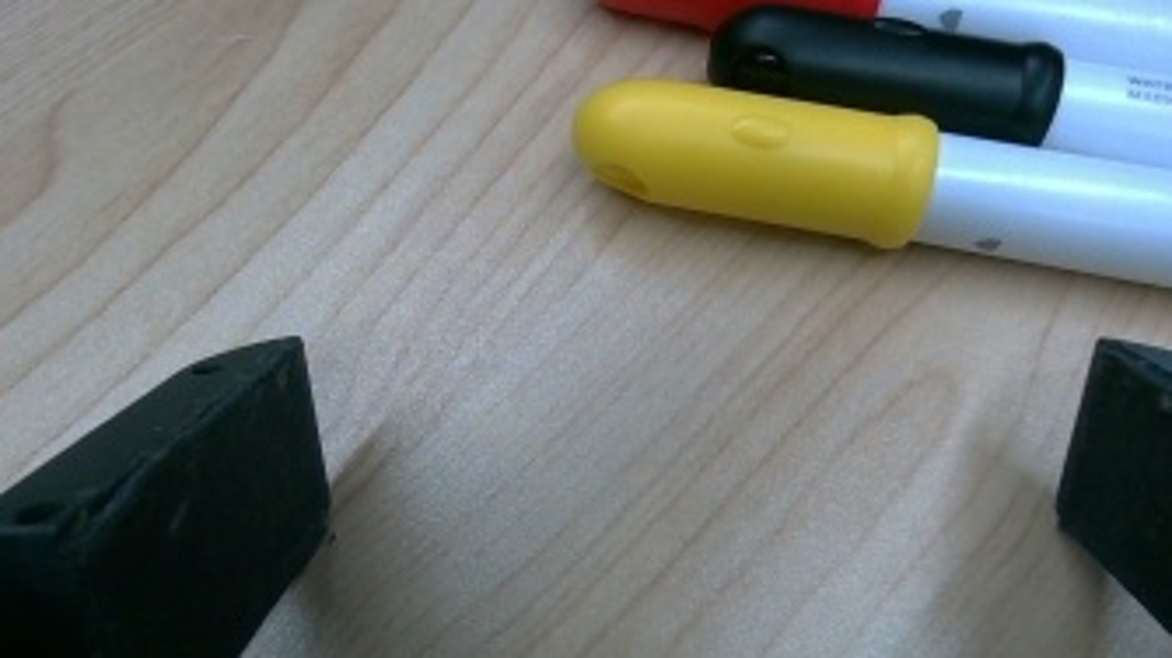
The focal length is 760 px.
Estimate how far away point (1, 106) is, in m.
0.118
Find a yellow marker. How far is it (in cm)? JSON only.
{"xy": [753, 159], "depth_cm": 9.7}
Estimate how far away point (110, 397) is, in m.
0.099
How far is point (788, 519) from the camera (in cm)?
9.4
